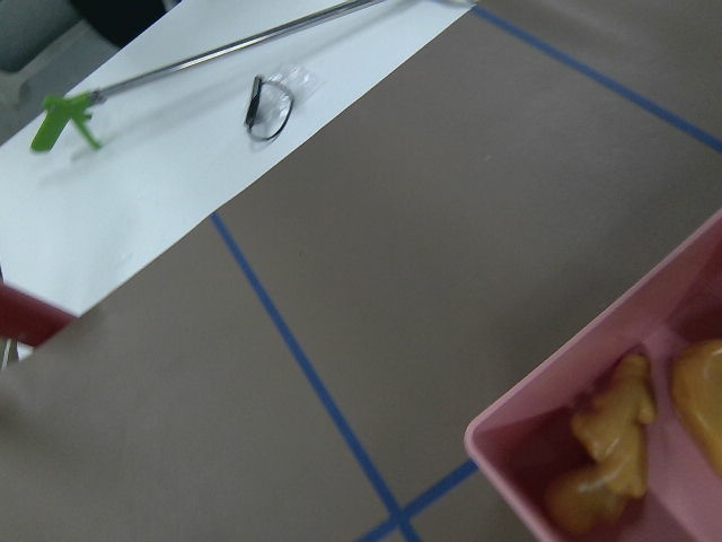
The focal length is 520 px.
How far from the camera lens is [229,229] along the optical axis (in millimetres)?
590

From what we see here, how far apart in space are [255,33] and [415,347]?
0.716 metres

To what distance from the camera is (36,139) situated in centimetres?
86.6

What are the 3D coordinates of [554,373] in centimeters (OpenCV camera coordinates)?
(12.1, 6.2, 33.0)

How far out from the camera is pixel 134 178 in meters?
0.845

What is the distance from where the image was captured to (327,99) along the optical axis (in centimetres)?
77.7

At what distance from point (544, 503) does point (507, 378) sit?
94 millimetres

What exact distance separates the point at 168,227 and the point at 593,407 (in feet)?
2.035

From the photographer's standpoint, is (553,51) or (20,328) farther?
(20,328)

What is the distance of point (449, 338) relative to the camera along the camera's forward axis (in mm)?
448

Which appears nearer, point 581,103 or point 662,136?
point 662,136

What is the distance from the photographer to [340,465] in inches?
17.00

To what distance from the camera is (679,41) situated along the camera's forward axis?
50.0cm

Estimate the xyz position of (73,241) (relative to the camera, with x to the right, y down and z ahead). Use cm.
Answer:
(-45.3, -5.2, 82.5)

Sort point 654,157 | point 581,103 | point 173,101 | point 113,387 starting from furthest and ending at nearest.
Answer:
point 173,101, point 113,387, point 581,103, point 654,157

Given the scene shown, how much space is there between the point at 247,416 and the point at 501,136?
36.4 centimetres

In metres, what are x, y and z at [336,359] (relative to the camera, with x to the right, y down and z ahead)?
(-0.022, 0.077, 0.475)

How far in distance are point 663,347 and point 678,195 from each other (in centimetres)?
13.5

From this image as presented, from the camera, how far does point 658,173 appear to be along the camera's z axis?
17.70 inches

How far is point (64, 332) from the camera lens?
23.81 inches

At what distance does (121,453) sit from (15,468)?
0.447 ft

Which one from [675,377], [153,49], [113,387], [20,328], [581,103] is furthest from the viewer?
[153,49]
